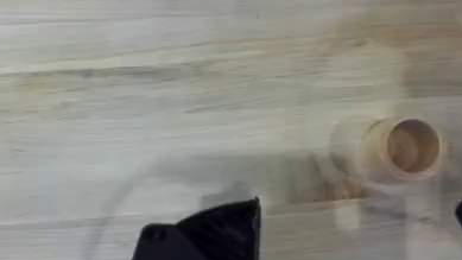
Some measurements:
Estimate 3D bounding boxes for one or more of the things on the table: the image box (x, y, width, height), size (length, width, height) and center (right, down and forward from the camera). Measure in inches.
wooden cup: [356, 118, 89, 62], [2.3, 2.1, 2.3], [5.7, 0.7, 14.5] in

